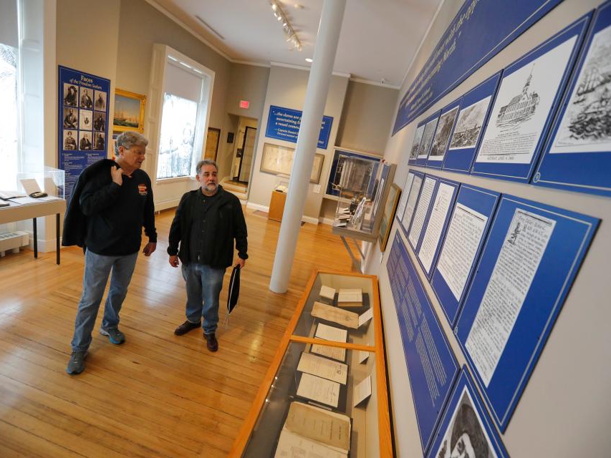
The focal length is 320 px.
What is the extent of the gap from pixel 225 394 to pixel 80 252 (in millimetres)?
3405

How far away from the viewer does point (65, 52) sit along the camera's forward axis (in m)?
4.17

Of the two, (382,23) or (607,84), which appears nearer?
(607,84)

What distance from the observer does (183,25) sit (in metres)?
6.67

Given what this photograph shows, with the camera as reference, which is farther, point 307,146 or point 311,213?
point 311,213

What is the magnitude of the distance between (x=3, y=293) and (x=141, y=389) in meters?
2.15

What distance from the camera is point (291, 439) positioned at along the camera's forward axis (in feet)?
4.38

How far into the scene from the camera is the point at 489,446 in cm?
68

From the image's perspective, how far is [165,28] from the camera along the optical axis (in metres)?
6.21

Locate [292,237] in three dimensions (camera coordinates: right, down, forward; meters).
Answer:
(-0.17, 0.11, 4.30)

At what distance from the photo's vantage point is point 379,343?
6.37 ft

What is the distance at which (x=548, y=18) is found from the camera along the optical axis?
890mm

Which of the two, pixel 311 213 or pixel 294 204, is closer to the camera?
pixel 294 204

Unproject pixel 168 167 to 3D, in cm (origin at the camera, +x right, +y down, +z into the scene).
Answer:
(-320, -144, 757)

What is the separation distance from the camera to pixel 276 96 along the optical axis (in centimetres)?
891

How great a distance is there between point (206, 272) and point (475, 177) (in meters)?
2.37

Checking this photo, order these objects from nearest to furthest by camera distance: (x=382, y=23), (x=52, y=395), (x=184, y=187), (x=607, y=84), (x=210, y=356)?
(x=607, y=84), (x=52, y=395), (x=210, y=356), (x=382, y=23), (x=184, y=187)

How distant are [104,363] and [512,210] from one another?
306 centimetres

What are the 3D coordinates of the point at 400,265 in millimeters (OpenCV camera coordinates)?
(633, 241, 2165)

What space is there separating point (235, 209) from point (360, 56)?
17.7ft

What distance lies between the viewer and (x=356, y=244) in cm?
754

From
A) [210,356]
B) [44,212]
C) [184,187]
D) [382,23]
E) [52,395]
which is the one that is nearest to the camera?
[52,395]

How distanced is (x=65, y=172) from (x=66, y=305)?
2218 mm
